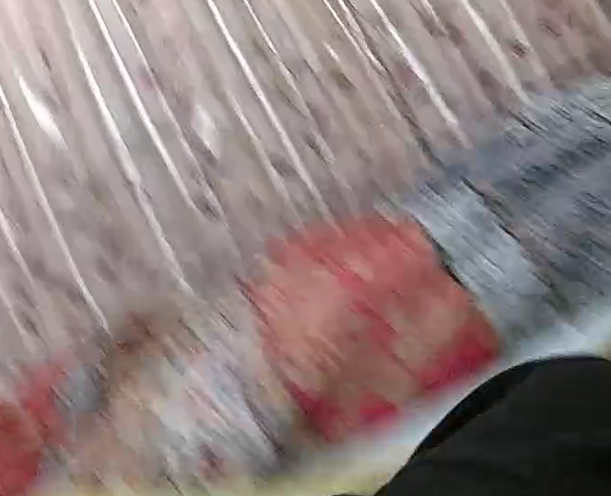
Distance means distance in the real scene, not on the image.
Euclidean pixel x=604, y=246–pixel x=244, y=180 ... 87cm
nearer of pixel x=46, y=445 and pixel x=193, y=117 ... Pixel x=46, y=445
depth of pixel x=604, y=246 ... 81cm
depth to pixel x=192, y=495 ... 86cm
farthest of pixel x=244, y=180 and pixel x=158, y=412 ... Pixel x=244, y=180
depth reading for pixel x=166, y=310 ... 156cm
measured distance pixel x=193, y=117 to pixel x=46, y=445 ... 76cm
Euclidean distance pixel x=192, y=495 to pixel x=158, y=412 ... 26cm
